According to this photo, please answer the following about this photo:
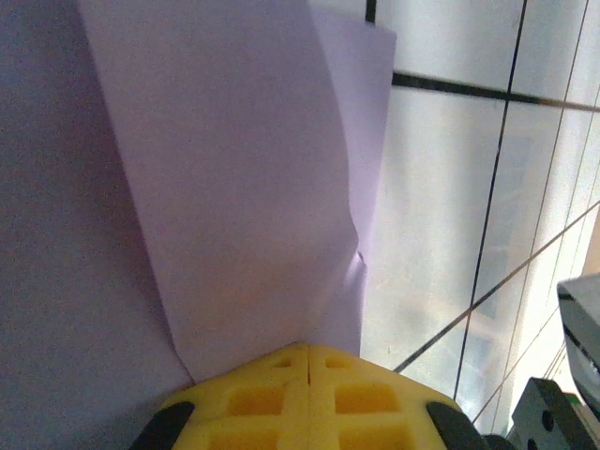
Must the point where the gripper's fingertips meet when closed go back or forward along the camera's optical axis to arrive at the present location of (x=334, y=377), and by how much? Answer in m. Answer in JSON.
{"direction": "back", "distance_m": 0.021}

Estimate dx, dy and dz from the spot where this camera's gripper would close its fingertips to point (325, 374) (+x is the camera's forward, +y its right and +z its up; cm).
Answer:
(-1.9, 0.4, 0.5)

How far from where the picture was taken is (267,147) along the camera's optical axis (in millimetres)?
72

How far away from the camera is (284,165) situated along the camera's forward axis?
76 millimetres

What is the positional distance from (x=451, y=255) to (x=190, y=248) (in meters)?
0.117

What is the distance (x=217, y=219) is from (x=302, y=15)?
4.2 centimetres

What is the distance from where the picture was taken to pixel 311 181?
0.083 meters

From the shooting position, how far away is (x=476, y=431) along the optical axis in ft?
0.187

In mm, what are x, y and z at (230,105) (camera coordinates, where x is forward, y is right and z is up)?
(64, -12, 21)

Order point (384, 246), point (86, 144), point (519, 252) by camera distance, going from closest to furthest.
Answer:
1. point (86, 144)
2. point (384, 246)
3. point (519, 252)

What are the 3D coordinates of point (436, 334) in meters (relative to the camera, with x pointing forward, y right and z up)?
(0.158, 0.059, -0.046)

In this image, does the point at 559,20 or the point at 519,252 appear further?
the point at 519,252

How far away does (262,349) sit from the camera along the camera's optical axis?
0.084m

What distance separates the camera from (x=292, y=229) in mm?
82

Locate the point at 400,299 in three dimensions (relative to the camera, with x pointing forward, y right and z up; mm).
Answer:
(127, 35, -25)

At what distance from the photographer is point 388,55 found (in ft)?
0.300

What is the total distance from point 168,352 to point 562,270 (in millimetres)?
408

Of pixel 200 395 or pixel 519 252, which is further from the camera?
pixel 519 252

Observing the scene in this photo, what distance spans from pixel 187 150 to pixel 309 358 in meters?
0.051

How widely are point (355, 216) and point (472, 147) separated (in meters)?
0.071

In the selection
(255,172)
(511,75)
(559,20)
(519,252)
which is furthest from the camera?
(519,252)

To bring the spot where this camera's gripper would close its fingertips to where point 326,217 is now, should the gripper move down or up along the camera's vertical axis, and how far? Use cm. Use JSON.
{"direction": "up", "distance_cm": 3.6}

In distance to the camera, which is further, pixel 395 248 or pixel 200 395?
pixel 395 248

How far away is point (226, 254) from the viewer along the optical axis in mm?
71

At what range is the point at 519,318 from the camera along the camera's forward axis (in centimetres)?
27.0

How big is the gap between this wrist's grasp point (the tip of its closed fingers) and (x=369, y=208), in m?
0.044

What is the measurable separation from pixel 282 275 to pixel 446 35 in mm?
86
